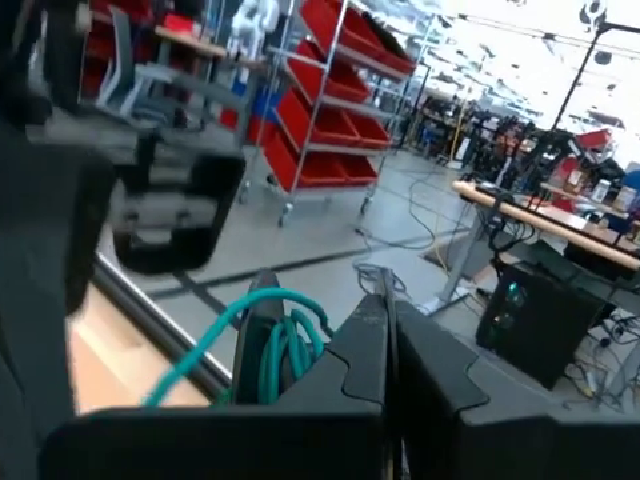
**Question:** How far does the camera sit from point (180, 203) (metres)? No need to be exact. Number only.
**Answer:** 0.17

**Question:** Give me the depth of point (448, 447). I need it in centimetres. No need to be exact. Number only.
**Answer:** 6

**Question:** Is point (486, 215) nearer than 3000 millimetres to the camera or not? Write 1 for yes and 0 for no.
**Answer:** 1

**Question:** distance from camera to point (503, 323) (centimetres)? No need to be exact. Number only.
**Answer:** 219

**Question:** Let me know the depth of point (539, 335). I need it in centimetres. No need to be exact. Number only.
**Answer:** 208

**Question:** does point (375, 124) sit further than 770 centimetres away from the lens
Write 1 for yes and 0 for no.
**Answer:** 0

